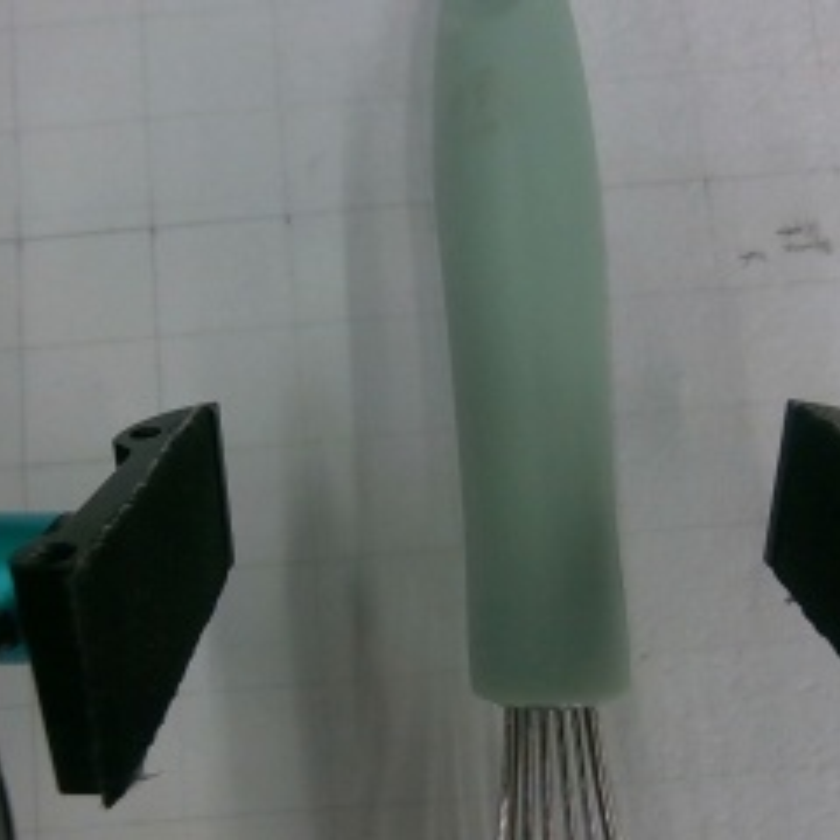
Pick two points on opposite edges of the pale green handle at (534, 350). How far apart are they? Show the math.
True size: about 2.1 cm
Edge pixels: (454, 356), (607, 345)
Size in pixels = sqrt((607 - 454)^2 + (356 - 345)^2) = 153 px
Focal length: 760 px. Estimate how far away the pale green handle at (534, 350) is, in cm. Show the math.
Depth = focal length * true size / size in pixels = 760 * 2.1 / 153 = 10.4 cm
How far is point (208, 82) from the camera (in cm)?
13.2
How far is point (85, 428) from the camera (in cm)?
12.7
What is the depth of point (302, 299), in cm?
12.8
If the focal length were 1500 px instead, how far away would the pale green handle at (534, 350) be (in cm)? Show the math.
Depth = focal length * true size / size in pixels = 1500 * 2.1 / 153 = 20.6 cm
